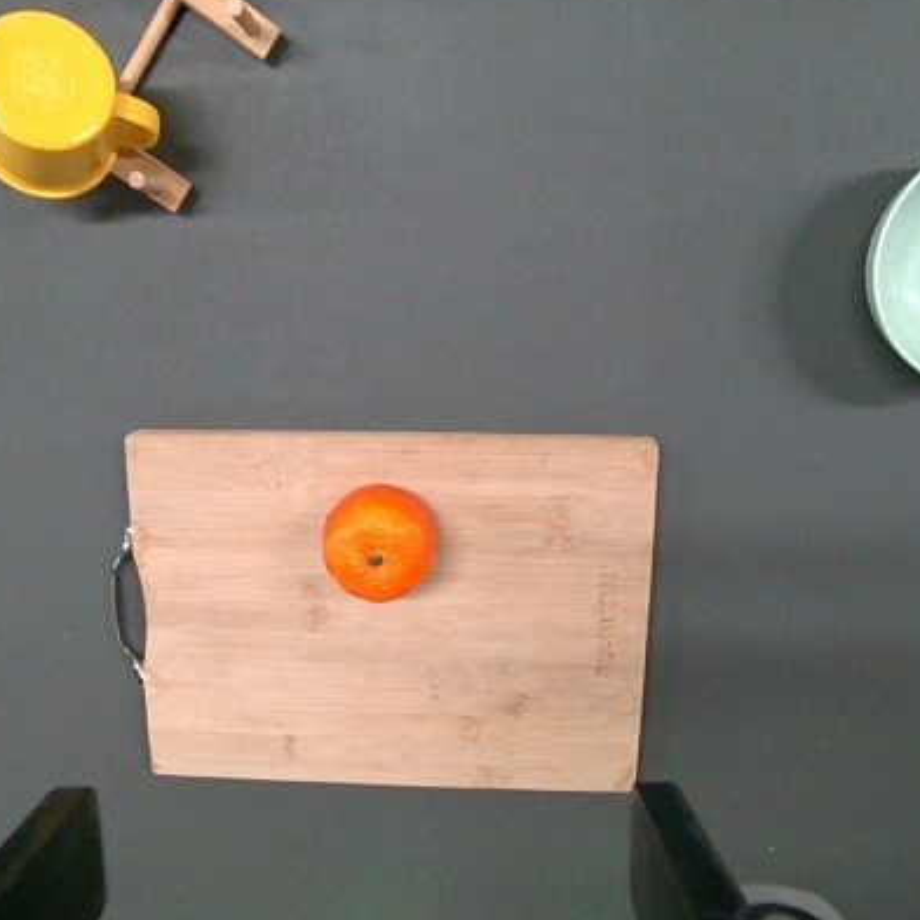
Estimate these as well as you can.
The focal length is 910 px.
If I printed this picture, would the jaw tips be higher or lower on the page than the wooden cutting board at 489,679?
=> lower
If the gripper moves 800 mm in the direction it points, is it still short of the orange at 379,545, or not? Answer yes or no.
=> no
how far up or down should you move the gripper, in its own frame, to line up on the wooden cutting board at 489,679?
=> down by 91 mm
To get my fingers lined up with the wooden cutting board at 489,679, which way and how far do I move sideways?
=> right by 50 mm
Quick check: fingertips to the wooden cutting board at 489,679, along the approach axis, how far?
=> 421 mm
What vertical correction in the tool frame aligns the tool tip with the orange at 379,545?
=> up by 6 mm
